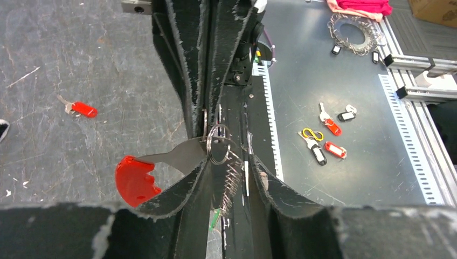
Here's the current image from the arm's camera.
With equal real widths, which would appear wider in the image: the small red-headed key at column 337, row 150 or the red tag at column 137, row 188?
The red tag
If a caption for this image read 'the red tag at column 137, row 188 is on the left, the small red-headed key at column 337, row 150 is on the right', would the caption contain an error?
No
If a detector's box for the red tag at column 137, row 188 landed squarely on the small red-headed key at column 337, row 150, is the box displaced to the right or left of where it belongs?
Right
Judging sizes from this photo as if everything were the same distance away, would you underestimate or overestimate the size of the red tag at column 137, row 188 relative to the small red-headed key at column 337, row 150?
Overestimate
